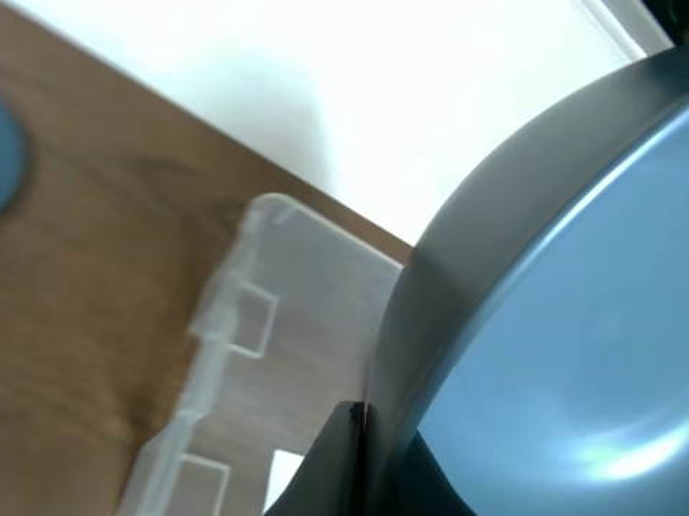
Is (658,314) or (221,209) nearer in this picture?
(658,314)

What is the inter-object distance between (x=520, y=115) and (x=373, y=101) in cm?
15.0

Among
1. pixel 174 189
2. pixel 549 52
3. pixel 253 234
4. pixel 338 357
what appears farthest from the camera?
pixel 338 357

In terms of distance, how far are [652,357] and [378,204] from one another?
49.5 cm

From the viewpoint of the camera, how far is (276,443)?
1.446 ft

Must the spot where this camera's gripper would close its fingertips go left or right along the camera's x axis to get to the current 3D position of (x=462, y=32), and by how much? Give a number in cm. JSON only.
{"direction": "right", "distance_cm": 10.2}

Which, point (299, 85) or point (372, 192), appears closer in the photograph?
point (299, 85)

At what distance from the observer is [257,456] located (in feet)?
1.397

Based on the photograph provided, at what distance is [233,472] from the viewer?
0.408 meters

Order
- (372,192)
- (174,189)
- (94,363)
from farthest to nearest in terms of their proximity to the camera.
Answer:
1. (372,192)
2. (174,189)
3. (94,363)

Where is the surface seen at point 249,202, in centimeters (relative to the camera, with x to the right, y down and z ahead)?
(-10.9, -6.3, 53.8)

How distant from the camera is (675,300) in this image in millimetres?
129

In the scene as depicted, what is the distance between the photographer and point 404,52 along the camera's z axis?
430mm

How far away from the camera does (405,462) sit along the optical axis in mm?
67

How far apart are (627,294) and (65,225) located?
43.0cm

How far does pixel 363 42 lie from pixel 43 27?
1.053 ft

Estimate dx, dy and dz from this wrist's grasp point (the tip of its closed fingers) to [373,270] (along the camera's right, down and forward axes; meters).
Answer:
(0.026, -0.023, 0.341)

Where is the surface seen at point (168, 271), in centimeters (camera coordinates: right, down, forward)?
(-16.7, 1.3, 44.9)

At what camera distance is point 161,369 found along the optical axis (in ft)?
1.346

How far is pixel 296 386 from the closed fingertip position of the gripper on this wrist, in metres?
0.397

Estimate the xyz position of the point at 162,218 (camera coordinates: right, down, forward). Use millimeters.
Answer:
(-180, -39, 467)

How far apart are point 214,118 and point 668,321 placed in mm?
500

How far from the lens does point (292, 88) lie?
18.96 inches

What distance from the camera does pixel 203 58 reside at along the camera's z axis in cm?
46.9

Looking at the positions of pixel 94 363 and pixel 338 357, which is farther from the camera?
pixel 338 357

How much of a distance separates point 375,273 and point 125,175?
0.262 metres

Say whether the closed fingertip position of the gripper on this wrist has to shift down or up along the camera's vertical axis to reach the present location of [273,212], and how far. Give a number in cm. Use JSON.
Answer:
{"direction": "up", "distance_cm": 7.1}
